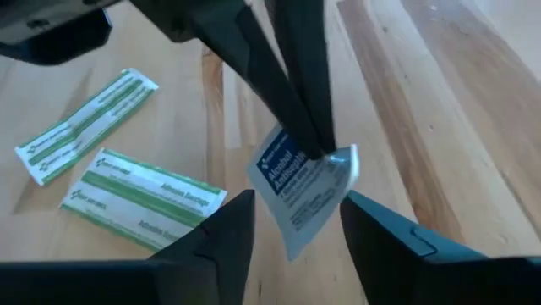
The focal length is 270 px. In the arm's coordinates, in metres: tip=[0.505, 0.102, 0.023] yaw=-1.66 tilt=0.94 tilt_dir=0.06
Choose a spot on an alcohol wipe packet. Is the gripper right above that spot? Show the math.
Alcohol wipe packet: pixel (303, 188)
Going straight down, the gripper lands at: (302, 199)
Gap right in the image ≈ 0.002 m
Gap up in the image ≈ 0.001 m
Image right, in the arm's axes = (cos(yaw), sin(yaw)) = (cos(-1.66), sin(-1.66)) = (-0.089, -0.996)
Image up, in the arm's axes = (-sin(yaw), cos(yaw)) = (0.996, -0.089)
Move = gap right * image right + gap up * image up = 0.002 * (-0.089, -0.996) + 0.001 * (0.996, -0.089) = (0.001, -0.002) m
Target = tip + move = (0.505, 0.102) + (0.001, -0.002) = (0.506, 0.100) m
Length of the move = sqrt(0.001^2 + (-0.002)^2) = 0.002 m
Lined up (within 0.02 m)? 0.002 < 0.02, so yes
